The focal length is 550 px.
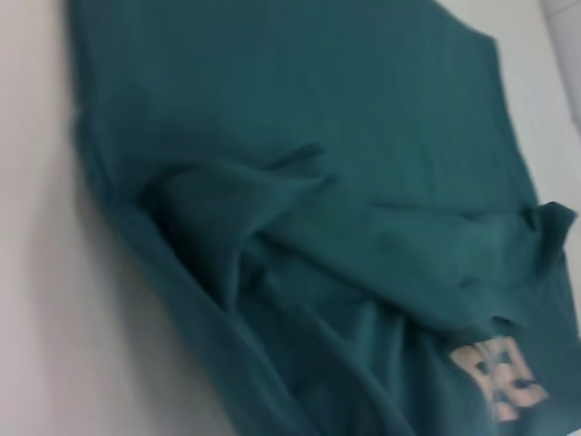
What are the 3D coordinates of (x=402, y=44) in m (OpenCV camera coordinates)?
(0.099, -0.150, 0.467)

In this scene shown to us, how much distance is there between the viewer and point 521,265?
1.692ft

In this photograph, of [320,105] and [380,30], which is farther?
[380,30]

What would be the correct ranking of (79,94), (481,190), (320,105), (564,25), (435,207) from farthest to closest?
(564,25) > (481,190) > (435,207) > (320,105) > (79,94)

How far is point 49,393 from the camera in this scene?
0.590 ft

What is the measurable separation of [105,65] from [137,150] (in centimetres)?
3.7

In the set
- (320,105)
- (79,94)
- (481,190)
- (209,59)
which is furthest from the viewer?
(481,190)

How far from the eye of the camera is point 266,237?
0.273 m

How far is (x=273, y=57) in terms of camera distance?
0.322 metres

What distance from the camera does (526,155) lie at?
644 millimetres

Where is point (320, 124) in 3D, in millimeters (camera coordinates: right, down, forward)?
(22, -60, 341)

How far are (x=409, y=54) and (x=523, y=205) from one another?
0.663 ft

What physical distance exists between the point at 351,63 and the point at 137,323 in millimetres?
257

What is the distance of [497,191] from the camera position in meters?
0.526

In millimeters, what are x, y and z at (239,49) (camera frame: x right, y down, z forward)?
(-24, -93, 300)

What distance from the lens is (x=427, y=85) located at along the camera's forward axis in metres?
0.480

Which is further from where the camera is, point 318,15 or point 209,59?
point 318,15

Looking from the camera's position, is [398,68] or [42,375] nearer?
[42,375]

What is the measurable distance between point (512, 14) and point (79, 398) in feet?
2.645

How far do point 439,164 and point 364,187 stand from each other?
125 millimetres

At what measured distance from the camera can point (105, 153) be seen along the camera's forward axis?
0.219 metres

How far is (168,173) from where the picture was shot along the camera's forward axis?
23.9 cm

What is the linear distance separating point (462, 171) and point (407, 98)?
0.290 feet
